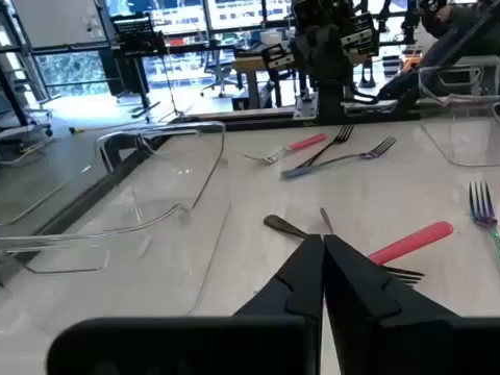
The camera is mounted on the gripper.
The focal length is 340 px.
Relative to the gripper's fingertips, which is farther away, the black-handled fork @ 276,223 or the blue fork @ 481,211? blue fork
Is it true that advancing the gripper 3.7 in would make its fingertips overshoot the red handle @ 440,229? No.
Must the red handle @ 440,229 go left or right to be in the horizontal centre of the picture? left
